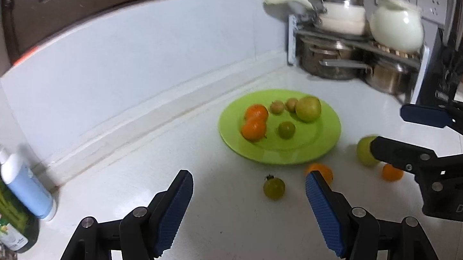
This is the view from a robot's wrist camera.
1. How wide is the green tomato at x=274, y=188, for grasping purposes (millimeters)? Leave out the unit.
29
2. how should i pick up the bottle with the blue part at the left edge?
grip it gently around the middle and keep it upright.
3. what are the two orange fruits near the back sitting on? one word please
plate
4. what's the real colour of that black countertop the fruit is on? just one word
white
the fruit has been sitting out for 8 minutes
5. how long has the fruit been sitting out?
it's been sitting out for 8 minutes.
